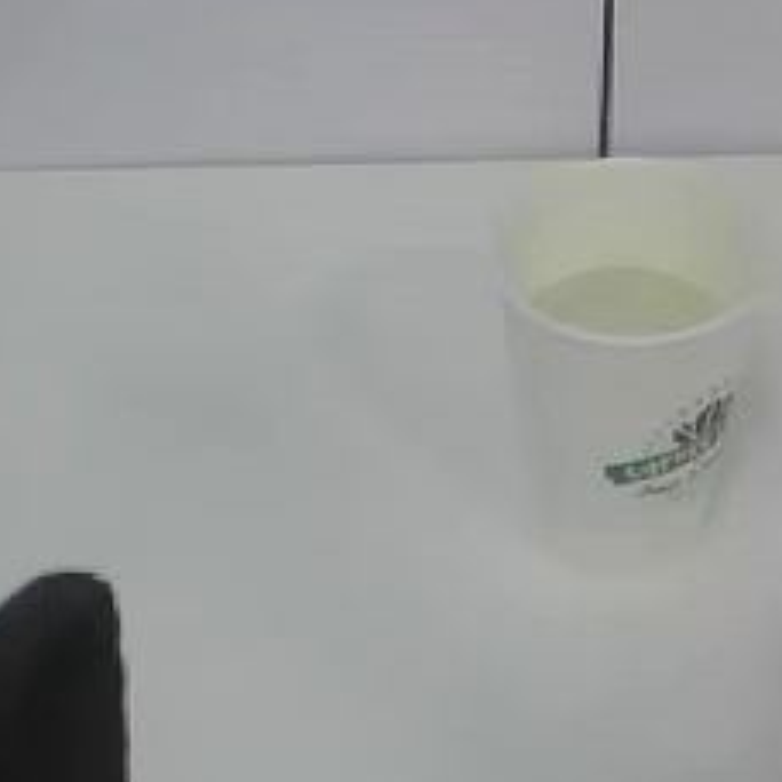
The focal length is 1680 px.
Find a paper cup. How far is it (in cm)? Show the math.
Pixel: (625, 258)
Edges: (614, 163), (656, 556)
Size in pixels = √((656 − 614)² + (556 − 163)²) = 395 px
Physical size ≈ 12.4 cm
Distance from the camera = focal length × physical size / size in pixels = 1680 × 12.4 / 395 = 52.7 cm
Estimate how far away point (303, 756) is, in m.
0.492
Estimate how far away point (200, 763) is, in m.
0.490
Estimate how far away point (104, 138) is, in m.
0.725
